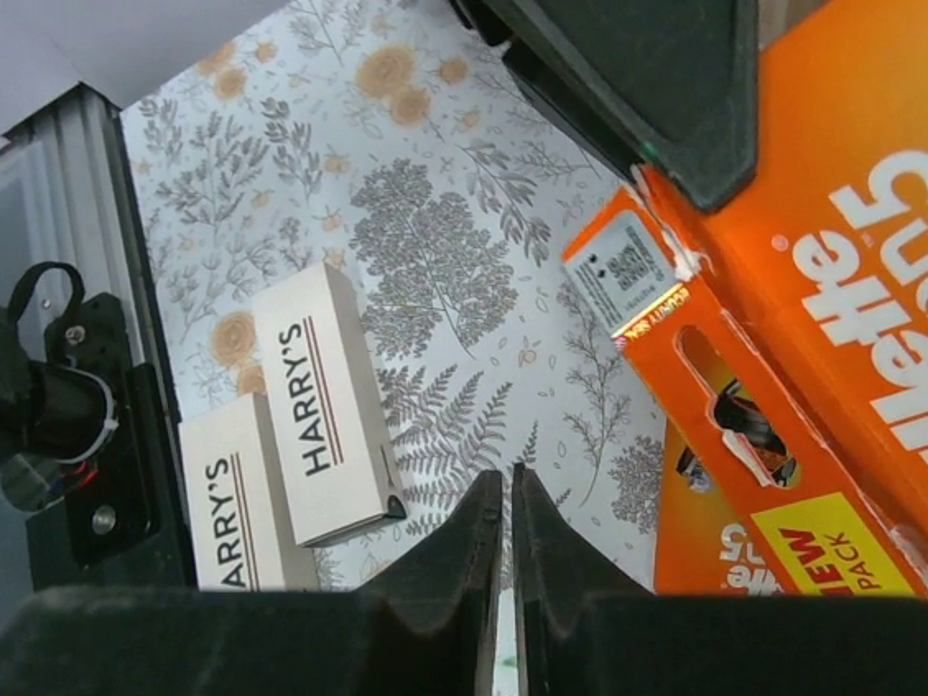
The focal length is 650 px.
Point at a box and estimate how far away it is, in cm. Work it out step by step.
Location: (334, 445)
Opposite edges: (271, 413), (379, 393)
Apparent size = √((379 − 271)² + (413 − 393)²) = 110 px
Real size ≈ 6.4 cm
Depth = focal length × real size ÷ apparent size = 650 × 6.4 ÷ 110 = 37.8 cm
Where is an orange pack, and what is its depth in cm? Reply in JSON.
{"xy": [858, 287], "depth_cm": 10.7}
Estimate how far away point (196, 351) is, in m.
0.46
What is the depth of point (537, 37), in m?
0.11
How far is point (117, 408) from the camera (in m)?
0.46
